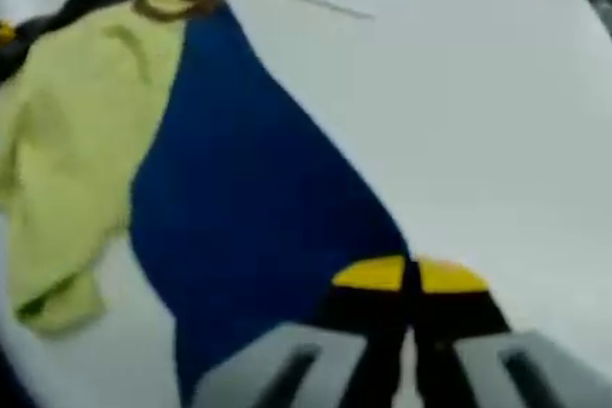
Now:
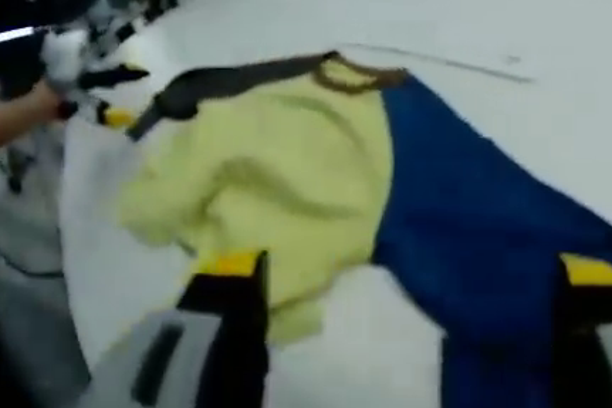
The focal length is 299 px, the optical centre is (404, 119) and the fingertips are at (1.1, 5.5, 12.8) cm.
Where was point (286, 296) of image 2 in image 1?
[53, 277]
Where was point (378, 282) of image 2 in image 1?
[128, 255]
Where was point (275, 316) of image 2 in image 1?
[49, 301]
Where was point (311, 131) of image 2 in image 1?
[108, 67]
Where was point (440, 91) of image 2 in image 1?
[245, 21]
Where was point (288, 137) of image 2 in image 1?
[87, 74]
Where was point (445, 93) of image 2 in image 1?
[250, 23]
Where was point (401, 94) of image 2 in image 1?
[207, 23]
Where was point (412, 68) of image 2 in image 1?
out of view
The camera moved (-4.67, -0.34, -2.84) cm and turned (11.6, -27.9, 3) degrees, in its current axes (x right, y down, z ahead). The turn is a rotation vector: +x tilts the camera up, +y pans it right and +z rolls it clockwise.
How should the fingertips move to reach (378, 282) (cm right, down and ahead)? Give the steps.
In image 1: (128, 255)
Lens distortion: too large to triangulate
Estimated depth ≈ 17.2 cm
Right of the camera ≈ -1.7 cm
Down from the camera ≈ 10.5 cm
Offset = (right, down, depth) - fingertips = (-1.7, 10.5, 17.2) - (1.1, 5.5, 12.8) = (-2.8, 5.0, 4.4) cm
Between the fingers? no
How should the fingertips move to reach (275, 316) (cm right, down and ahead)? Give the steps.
In image 1: (49, 301)
Lens distortion: too large to triangulate
Estimated depth ≈ 15.2 cm
Right of the camera ≈ -8.5 cm
Down from the camera ≈ 13.0 cm
Offset = (right, down, depth) - fingertips = (-8.5, 13.0, 15.2) - (1.1, 5.5, 12.8) = (-9.6, 7.5, 2.4) cm
Between the fingers? no
